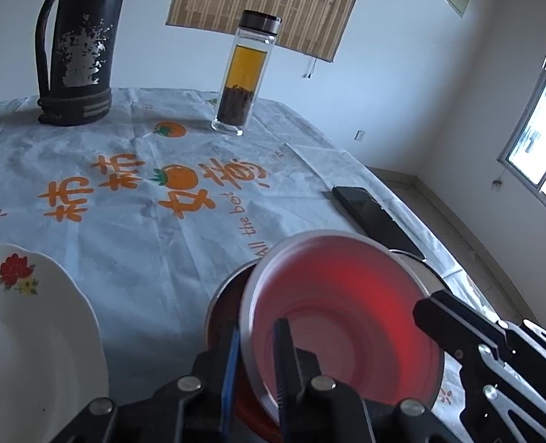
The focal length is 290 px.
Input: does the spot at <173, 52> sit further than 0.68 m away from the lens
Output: yes
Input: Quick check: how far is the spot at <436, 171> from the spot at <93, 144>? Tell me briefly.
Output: Roughly 3.47 m in a straight line.
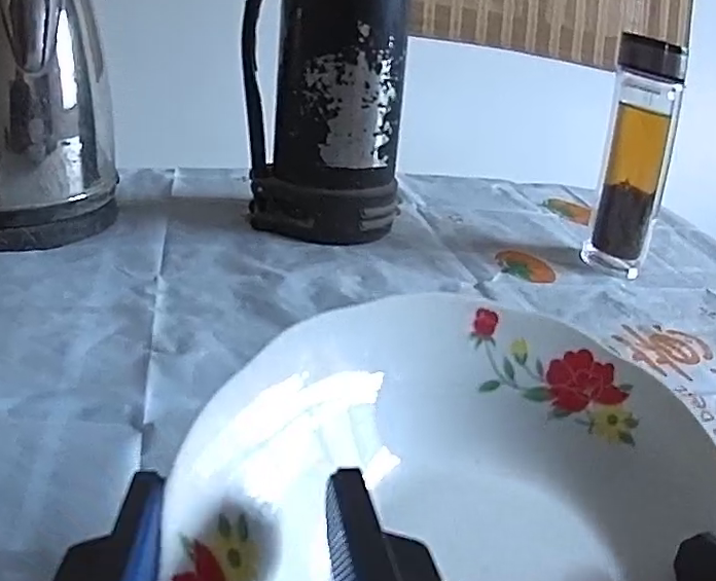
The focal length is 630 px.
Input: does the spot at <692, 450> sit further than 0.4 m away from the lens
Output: no
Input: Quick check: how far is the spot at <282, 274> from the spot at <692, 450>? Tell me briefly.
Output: Roughly 0.33 m in a straight line.
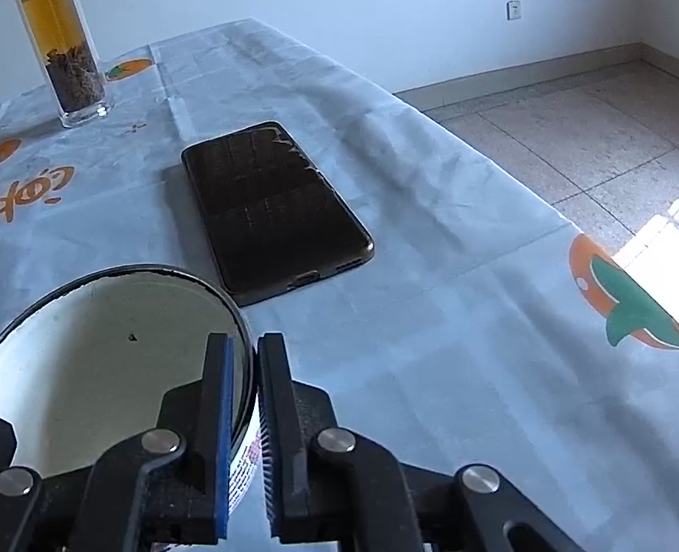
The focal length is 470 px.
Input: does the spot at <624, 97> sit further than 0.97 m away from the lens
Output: yes
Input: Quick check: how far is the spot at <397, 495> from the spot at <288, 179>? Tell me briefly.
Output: Roughly 0.23 m in a straight line.
